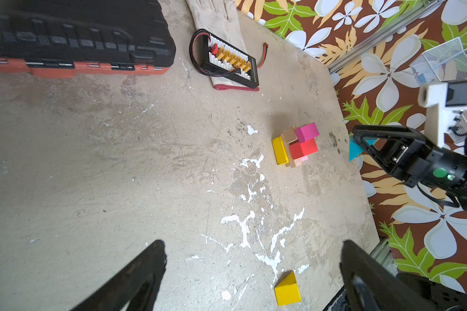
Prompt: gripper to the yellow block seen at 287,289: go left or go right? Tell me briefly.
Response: Confirmed: right.

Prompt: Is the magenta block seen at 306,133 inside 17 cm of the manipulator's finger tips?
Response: No

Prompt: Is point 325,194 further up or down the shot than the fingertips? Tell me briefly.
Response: In the shot, point 325,194 appears further up.

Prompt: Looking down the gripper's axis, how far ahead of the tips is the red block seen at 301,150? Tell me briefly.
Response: Still 27 cm.

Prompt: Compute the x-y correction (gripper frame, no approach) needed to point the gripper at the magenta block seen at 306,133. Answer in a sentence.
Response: Move 11 cm right and 5 cm down.

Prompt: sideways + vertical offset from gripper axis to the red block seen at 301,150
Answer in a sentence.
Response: You'd move 10 cm right and 8 cm down.

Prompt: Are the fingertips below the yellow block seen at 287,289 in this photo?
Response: No.

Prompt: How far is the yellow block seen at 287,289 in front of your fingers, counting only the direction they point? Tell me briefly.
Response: Roughly 12 cm.

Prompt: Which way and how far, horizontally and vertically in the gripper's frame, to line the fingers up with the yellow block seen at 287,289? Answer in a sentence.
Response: Move 6 cm right and 26 cm down.

